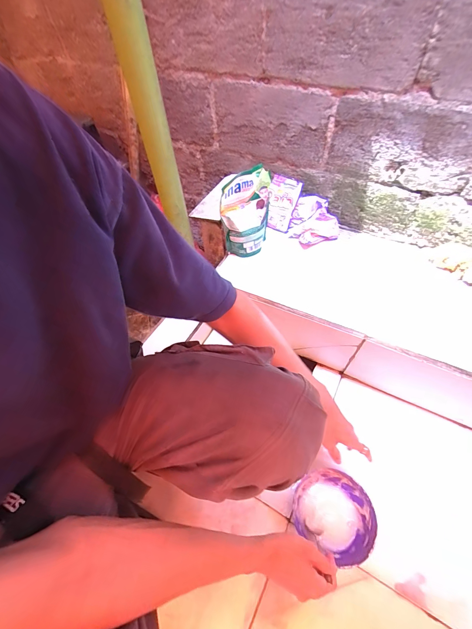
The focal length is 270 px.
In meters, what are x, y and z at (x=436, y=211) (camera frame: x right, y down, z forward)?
(0.494, -0.255, 0.676)

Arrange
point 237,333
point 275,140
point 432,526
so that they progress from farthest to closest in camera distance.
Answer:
point 275,140 → point 432,526 → point 237,333

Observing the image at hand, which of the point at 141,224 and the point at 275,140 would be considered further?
the point at 275,140

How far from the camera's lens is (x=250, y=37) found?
59.7 cm

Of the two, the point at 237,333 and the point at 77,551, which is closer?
the point at 77,551

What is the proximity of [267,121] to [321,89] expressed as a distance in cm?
14.3

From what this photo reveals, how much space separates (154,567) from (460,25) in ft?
3.008

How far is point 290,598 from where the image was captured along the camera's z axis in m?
0.510

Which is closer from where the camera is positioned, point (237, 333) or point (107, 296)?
point (107, 296)

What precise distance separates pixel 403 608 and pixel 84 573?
1.941 feet

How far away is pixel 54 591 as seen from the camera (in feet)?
0.707

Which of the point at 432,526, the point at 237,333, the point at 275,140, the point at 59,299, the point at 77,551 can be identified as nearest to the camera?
the point at 59,299

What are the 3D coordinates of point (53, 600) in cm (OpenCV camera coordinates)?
(-14.2, 22.3, 21.3)

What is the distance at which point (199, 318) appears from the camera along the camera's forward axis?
371 mm

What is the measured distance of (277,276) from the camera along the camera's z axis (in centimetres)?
84.6

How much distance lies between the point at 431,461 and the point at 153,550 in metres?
0.669

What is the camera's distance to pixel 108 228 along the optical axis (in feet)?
0.733

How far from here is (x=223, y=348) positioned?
0.341m

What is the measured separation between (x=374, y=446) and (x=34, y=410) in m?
0.740

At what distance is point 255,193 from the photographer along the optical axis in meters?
0.664

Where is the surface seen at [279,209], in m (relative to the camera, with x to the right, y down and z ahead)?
(0.125, -0.306, 0.798)

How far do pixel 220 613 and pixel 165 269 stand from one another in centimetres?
63.4

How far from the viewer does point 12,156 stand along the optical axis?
16.4 cm
